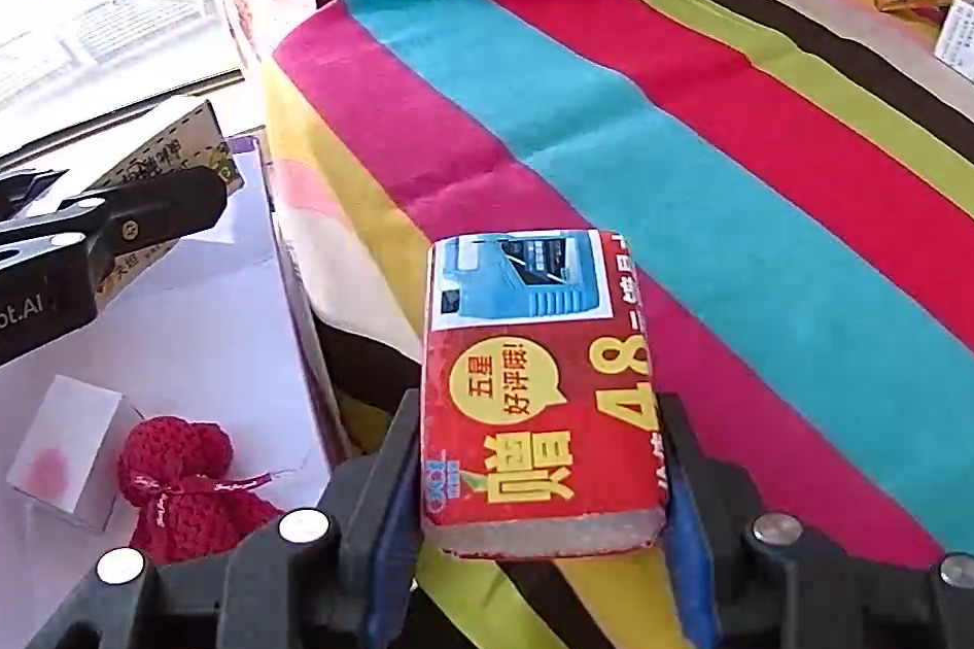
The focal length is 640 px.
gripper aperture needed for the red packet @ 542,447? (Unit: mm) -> 39 millimetres.
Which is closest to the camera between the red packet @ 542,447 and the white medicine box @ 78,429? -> The red packet.
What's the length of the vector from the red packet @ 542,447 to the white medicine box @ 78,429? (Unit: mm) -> 357 millimetres.
